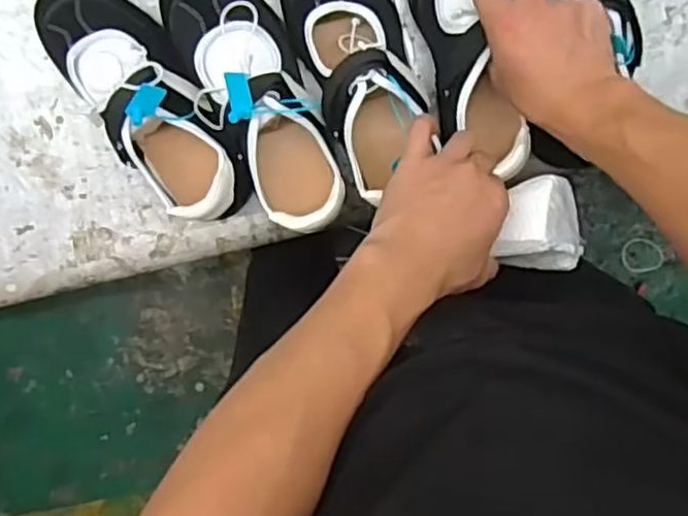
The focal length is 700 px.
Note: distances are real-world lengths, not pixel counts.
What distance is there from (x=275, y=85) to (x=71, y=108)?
0.214 meters

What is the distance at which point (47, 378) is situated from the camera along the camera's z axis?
1.487 meters

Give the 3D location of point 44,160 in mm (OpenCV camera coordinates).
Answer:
(-280, -91, 621)

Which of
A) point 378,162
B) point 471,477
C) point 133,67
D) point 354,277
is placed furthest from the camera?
point 378,162

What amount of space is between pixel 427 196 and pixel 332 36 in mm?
195

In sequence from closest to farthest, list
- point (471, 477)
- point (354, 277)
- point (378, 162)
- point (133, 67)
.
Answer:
point (471, 477), point (354, 277), point (133, 67), point (378, 162)

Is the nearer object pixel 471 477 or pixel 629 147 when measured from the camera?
pixel 471 477

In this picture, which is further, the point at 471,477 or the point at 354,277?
the point at 354,277

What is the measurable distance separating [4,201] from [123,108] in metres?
0.190

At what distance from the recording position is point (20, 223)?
63.4 cm

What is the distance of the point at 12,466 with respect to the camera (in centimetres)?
148.8

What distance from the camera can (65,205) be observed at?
63.5cm

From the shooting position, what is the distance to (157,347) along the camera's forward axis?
4.710 feet

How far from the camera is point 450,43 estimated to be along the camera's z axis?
1.902ft

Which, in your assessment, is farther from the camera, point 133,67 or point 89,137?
point 89,137

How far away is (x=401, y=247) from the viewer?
453 millimetres

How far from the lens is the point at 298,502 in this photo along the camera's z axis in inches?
14.55

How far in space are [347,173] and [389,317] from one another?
7.08 inches

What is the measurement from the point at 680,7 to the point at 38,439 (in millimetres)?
1382

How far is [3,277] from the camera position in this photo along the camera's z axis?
0.644 metres

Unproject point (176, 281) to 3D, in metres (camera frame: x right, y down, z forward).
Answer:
(-0.348, 0.045, 1.426)

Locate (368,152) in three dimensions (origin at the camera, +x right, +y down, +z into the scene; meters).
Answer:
(0.020, -0.092, 0.595)

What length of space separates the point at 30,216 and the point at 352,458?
1.366 feet
